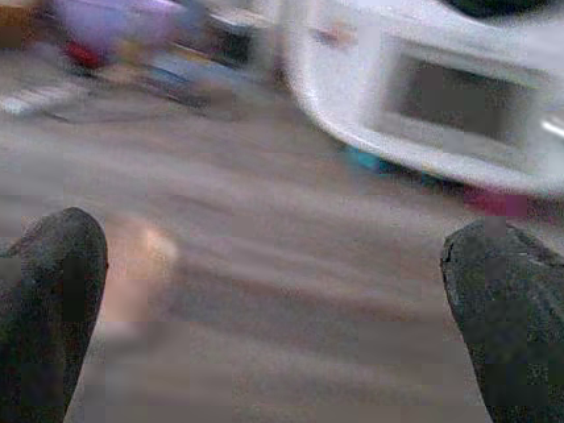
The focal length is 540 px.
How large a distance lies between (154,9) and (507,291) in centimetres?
54.5

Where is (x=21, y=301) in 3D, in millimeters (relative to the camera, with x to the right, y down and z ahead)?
(-33, 11, 64)

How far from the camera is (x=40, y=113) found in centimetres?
39.4

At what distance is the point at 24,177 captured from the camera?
303 mm

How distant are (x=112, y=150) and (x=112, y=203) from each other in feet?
0.255

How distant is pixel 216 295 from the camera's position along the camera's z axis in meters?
0.249

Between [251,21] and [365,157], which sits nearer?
[365,157]

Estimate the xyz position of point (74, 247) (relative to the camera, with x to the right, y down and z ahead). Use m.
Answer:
(-0.033, 0.006, 0.083)

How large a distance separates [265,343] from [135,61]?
397 mm

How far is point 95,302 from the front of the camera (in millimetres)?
94

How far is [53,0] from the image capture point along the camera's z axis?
52.3 cm

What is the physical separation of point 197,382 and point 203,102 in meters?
0.343

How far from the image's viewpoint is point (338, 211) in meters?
0.361

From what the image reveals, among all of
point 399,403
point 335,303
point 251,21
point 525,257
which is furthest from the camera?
point 251,21

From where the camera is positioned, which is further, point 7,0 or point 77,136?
point 7,0

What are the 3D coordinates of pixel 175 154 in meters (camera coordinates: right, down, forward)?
(-0.078, -0.042, 0.384)

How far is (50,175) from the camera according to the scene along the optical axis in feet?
1.028

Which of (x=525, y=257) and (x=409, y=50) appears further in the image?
(x=409, y=50)

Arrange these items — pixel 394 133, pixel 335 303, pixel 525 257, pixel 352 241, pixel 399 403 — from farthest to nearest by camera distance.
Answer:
pixel 394 133
pixel 352 241
pixel 335 303
pixel 399 403
pixel 525 257

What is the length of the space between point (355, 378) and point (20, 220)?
17.8cm

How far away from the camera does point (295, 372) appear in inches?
8.60

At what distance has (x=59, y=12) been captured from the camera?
1.728 feet

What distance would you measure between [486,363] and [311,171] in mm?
329
